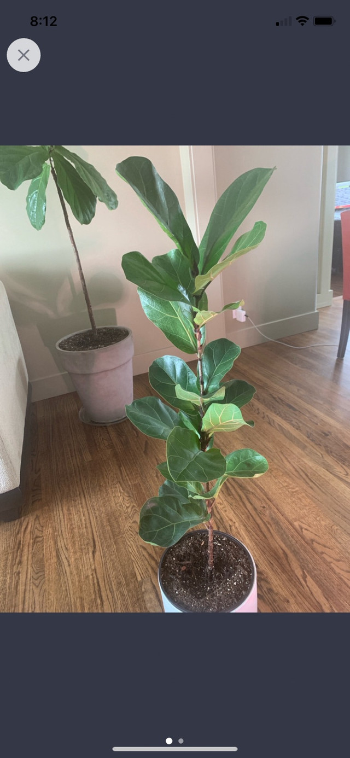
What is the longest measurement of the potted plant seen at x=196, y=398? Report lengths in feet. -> Somewhere around 3.4 ft.
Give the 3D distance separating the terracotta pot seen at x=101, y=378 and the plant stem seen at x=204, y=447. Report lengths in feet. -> It's about 4.1 ft.
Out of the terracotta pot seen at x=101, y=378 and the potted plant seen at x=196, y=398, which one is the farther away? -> The terracotta pot, by depth.
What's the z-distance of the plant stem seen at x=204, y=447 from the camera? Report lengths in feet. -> Close to 4.0 ft.
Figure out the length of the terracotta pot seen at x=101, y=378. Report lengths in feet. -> I'd guess 1.5 ft.
